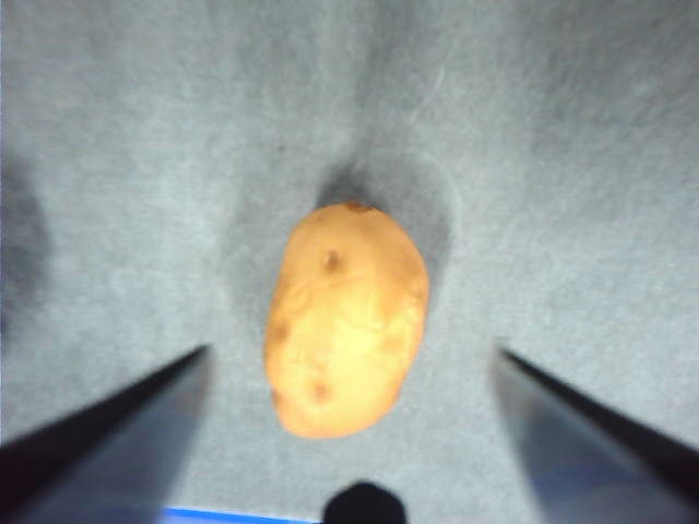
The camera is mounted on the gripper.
1. How far away along the pointing direction is the potato from the gripper fingertips? Reply in plain English.
About 3.0cm along the axis.
2. What side-to-side motion aligns the claw with the potato? Reply in plain English.
I'd say 0.4cm left.
